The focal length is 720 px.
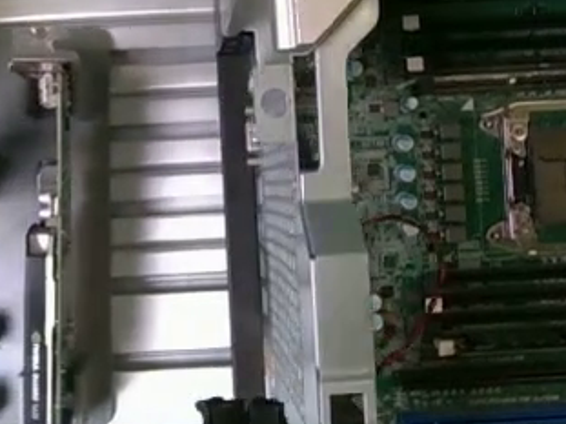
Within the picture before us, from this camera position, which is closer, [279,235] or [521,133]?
[279,235]

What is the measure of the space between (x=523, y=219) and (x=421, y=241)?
0.050 m

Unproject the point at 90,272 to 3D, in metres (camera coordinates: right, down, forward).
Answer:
(-0.100, 0.031, 0.365)

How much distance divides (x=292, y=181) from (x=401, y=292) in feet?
0.513

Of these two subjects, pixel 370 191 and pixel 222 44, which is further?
pixel 370 191

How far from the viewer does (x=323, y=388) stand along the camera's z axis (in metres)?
0.212

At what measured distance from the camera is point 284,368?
28.4 centimetres

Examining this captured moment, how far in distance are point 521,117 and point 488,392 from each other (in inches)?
5.41

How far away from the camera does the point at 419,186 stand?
36.9 centimetres

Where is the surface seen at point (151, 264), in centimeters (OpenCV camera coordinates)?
(-6.9, 2.8, 37.4)

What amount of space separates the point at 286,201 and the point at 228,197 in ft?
0.373

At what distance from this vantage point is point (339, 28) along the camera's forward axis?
8.78 inches

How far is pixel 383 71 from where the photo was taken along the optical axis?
0.365 meters

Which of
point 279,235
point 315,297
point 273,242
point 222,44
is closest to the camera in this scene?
point 315,297

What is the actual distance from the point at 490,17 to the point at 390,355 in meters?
0.177

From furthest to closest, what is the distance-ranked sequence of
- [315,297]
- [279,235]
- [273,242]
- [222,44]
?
[222,44] → [273,242] → [279,235] → [315,297]

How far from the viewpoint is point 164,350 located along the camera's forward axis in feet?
1.235

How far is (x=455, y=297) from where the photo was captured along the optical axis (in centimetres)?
37.0

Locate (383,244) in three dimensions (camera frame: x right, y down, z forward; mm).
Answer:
(49, 16, 369)

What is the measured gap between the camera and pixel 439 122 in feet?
1.211

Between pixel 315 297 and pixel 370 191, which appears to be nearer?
pixel 315 297

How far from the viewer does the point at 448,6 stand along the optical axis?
36.6 cm

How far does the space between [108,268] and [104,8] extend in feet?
0.451
